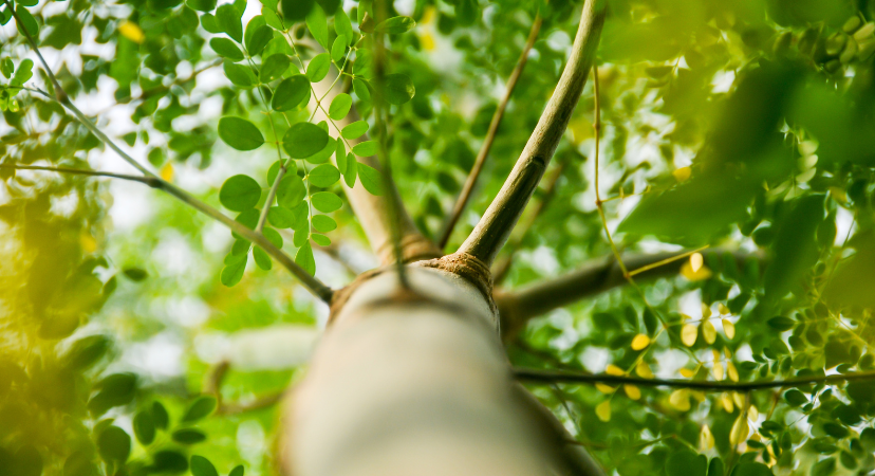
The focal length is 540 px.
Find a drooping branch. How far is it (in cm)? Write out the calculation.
Pixel: (171, 187)
Edges: (3, 0), (330, 301)
Apparent size = sqrt((330 - 3)^2 + (301 - 0)^2) = 444 px
Real size ≈ 28.0 cm
Distance from the camera = focal length * real size / apparent size = 540 * 28.0 / 444 = 34.1 cm
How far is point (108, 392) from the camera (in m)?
0.41
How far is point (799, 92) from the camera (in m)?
0.25
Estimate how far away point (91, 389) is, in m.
0.42
